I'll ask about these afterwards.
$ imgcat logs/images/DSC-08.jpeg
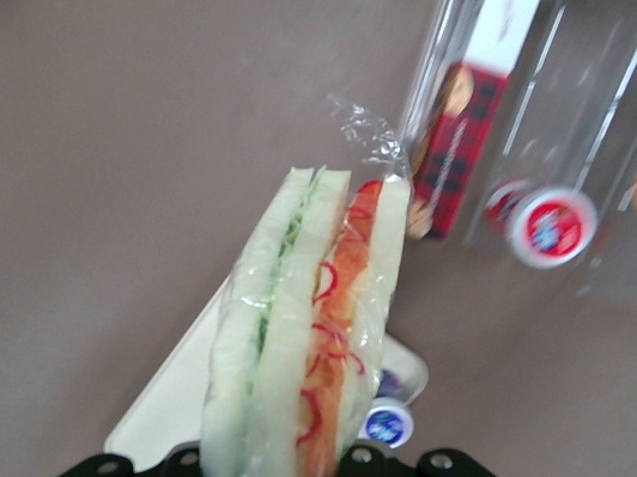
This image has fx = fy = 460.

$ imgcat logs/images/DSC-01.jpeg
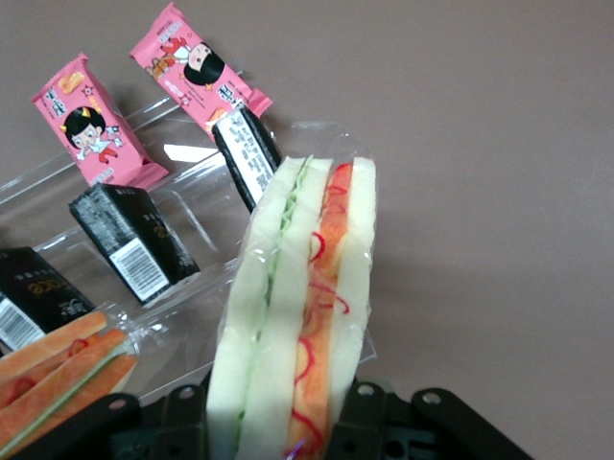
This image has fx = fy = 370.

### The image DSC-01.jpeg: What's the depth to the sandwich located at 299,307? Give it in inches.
~4.9 inches

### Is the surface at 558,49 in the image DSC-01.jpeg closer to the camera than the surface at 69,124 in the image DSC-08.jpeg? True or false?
true

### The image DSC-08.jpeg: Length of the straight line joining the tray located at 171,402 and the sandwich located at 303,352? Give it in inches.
~20.4 inches

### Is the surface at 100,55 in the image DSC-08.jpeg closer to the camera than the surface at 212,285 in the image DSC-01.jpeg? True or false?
false

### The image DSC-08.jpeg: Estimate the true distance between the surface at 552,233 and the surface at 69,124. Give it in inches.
~19.4 inches

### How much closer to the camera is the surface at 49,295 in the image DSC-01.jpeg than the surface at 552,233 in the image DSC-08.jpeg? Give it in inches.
3.6 inches

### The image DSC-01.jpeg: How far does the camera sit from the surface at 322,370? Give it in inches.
~4.4 inches

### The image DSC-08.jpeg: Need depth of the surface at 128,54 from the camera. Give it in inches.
~19.2 inches

